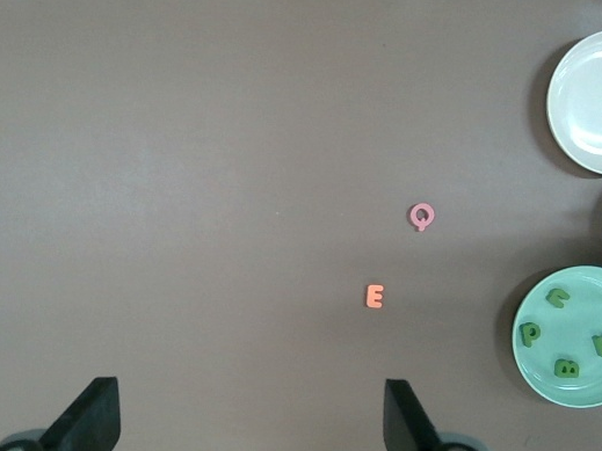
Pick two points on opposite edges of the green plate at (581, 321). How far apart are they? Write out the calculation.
True span ~ 19.7 cm
Edges: (579, 267), (579, 407)
Apparent span = 407 - 267 = 140 px
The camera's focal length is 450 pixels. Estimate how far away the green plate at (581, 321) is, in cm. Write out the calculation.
Distance from the camera = focal length * true span / apparent span = 450 * 19.7 / 140 = 63.3 cm
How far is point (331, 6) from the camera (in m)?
0.62
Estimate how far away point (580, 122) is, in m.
0.63
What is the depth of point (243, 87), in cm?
62.4
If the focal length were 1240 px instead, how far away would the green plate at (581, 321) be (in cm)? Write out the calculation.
Distance from the camera = focal length * true span / apparent span = 1240 * 19.7 / 140 = 174.5 cm
